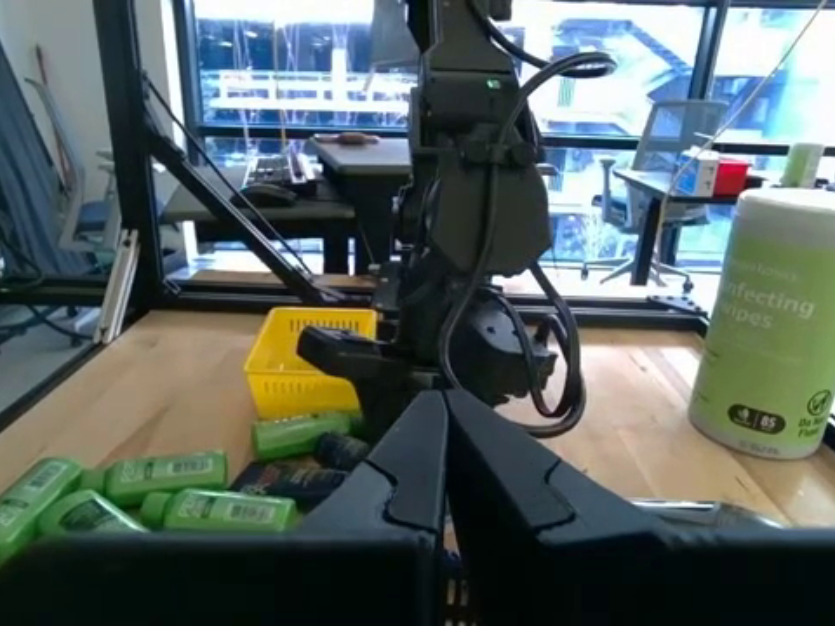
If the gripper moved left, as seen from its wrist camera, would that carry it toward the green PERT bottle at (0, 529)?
yes
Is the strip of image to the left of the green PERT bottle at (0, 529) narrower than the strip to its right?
yes
